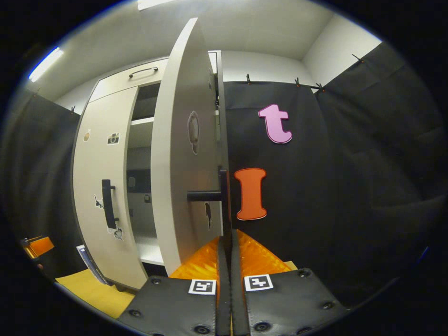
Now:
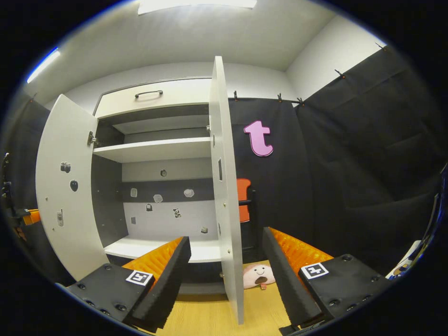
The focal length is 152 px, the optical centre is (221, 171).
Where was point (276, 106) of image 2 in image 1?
[294, 91]
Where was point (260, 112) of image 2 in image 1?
[276, 96]
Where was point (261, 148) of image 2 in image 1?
[278, 134]
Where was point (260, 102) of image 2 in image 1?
[275, 86]
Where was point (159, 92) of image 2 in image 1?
[153, 69]
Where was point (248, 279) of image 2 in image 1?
hidden
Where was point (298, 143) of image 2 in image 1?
[319, 131]
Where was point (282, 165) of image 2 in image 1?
[302, 155]
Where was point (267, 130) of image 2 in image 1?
[285, 114]
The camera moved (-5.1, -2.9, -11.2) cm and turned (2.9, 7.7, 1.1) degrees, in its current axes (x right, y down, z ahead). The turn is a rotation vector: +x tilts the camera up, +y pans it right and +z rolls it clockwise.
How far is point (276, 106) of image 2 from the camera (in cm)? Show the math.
In image 1: (294, 91)
Lens distortion: too large to triangulate
Depth by eye ≈ 105.9 cm
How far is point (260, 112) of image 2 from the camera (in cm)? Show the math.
In image 1: (276, 96)
Lens distortion: too large to triangulate
Depth by eye ≈ 102.1 cm
